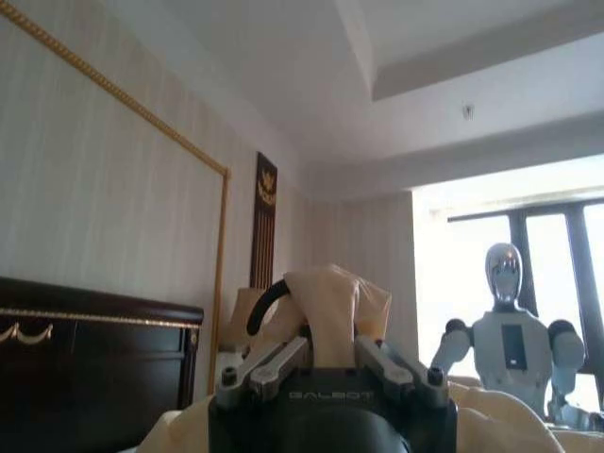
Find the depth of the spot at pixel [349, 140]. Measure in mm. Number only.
3048
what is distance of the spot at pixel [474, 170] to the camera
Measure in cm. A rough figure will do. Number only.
300
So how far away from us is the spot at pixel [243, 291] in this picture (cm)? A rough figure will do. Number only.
215
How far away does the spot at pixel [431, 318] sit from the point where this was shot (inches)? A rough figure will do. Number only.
143
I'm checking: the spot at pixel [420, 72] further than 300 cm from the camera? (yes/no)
No.
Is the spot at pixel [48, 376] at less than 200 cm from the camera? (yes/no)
Yes.
